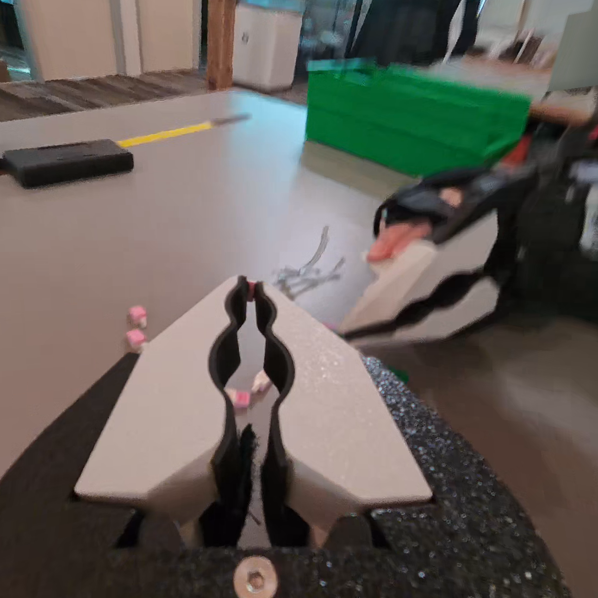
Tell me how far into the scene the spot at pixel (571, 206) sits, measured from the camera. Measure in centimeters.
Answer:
I'd say 24.0 cm.
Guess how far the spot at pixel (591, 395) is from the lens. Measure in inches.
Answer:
I'd estimate 10.9 in.
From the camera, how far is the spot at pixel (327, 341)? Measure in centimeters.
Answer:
10.2 cm.
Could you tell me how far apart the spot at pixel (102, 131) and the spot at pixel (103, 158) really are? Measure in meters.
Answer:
Around 0.173 m, point to point.
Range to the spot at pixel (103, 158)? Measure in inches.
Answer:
Its depth is about 16.3 in.
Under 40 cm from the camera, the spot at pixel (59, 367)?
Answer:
yes
